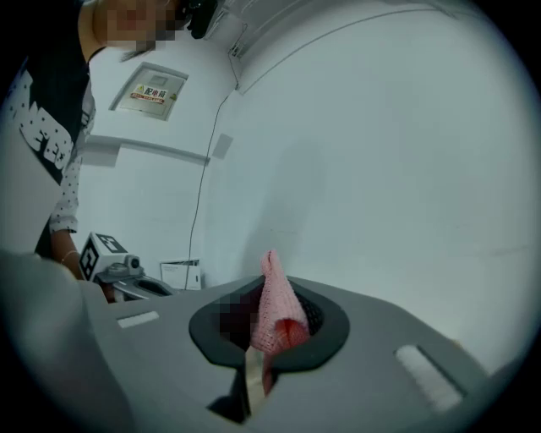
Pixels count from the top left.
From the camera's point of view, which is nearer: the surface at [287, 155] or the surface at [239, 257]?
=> The surface at [287, 155]
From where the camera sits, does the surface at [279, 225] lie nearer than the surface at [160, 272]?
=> Yes
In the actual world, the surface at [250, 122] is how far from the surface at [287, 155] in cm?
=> 47.6 cm
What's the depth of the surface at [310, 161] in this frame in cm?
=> 42.9 cm
